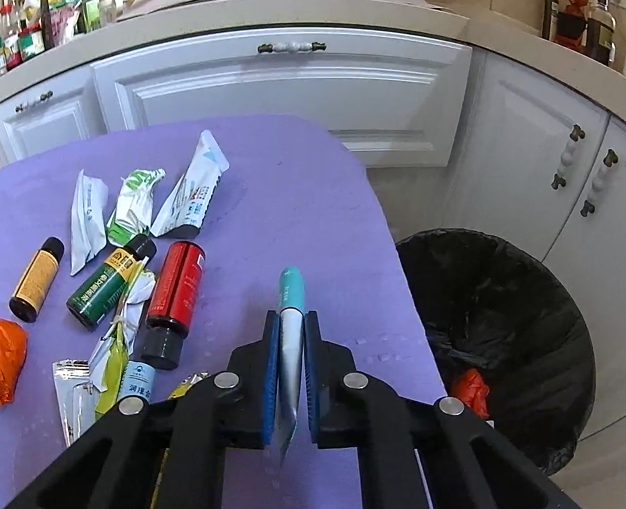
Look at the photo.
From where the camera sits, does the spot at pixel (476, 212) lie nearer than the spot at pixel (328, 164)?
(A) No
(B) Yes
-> A
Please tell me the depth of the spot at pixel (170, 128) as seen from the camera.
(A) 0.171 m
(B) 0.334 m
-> B
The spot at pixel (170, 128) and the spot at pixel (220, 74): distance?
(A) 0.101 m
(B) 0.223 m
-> B
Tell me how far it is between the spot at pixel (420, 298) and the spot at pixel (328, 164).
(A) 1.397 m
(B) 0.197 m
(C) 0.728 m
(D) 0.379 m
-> B
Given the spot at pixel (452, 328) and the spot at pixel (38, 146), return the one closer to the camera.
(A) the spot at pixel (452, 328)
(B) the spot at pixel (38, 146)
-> A
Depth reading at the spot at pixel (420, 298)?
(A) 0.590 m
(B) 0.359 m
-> B
